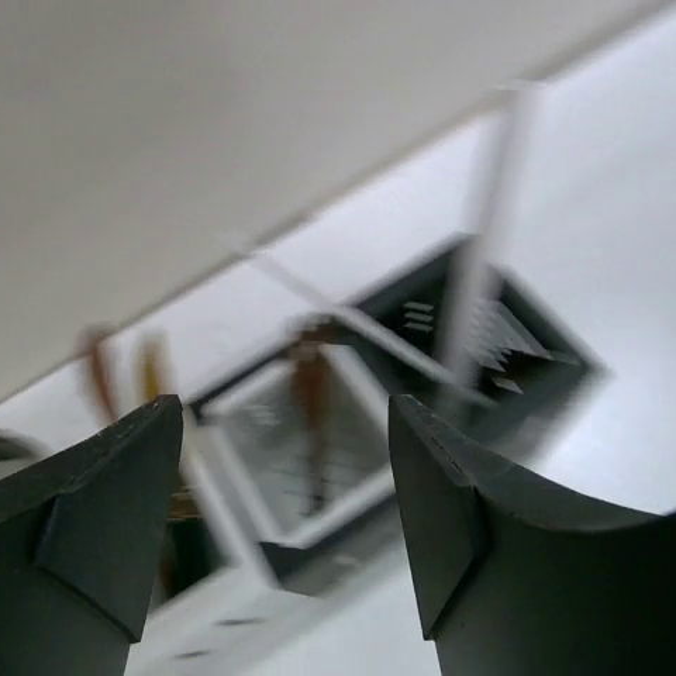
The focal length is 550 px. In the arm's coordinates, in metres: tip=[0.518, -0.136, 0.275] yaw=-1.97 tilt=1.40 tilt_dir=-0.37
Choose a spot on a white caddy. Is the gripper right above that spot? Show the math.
White caddy: pixel (334, 510)
Where the gripper would land: (338, 509)
Gap right in the picture ≈ -0.002 m
Gap up in the picture ≈ -0.001 m
Picture right, in the arm's axes = (cos(yaw), sin(yaw)) = (cos(-1.97), sin(-1.97)) = (-0.389, -0.921)
Picture up, in the arm's axes = (-sin(yaw), cos(yaw)) = (0.921, -0.389)
Move = gap right * picture right + gap up * picture up = -0.002 * (-0.389, -0.921) + (-0.001) * (0.921, -0.389) = (0.000, 0.002) m
Target = tip + move = (0.518, -0.136) + (0.000, 0.002) = (0.518, -0.134) m
Length of the move = sqrt(0.000^2 + 0.002^2) = 0.002 m
Lined up (within 0.02 m)? 0.002 < 0.02, so yes
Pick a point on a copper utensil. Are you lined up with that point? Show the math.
Copper utensil: pixel (310, 409)
Where the gripper would land: (338, 509)
Gap right in the picture ≈ -0.015 m
Gap up in the picture ≈ 0.056 m
Picture right, in the arm's axes = (cos(yaw), sin(yaw)) = (cos(-1.97), sin(-1.97)) = (-0.389, -0.921)
Picture up, in the arm's axes = (-sin(yaw), cos(yaw)) = (0.921, -0.389)
Move = gap right * picture right + gap up * picture up = -0.015 * (-0.389, -0.921) + 0.056 * (0.921, -0.389) = (0.057, -0.008) m
Target = tip + move = (0.518, -0.136) + (0.057, -0.008) = (0.575, -0.144) m
Length of the move = sqrt(0.057^2 + (-0.008)^2) = 0.058 m
Lined up (within 0.02 m)? 0.058 >= 0.02, so no
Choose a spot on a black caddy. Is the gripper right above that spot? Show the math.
Black caddy: pixel (538, 369)
Where the gripper would land: (338, 509)
Gap right in the picture ≈ 0.103 m
Gap up in the picture ≈ 0.064 m
Picture right, in the arm's axes = (cos(yaw), sin(yaw)) = (cos(-1.97), sin(-1.97)) = (-0.389, -0.921)
Picture up, in the arm's axes = (-sin(yaw), cos(yaw)) = (0.921, -0.389)
Move = gap right * picture right + gap up * picture up = 0.103 * (-0.389, -0.921) + 0.064 * (0.921, -0.389) = (0.019, -0.120) m
Target = tip + move = (0.518, -0.136) + (0.019, -0.120) = (0.537, -0.256) m
Length of the move = sqrt(0.019^2 + (-0.120)^2) = 0.121 m
Lined up (within 0.02 m)? 0.121 >= 0.02, so no
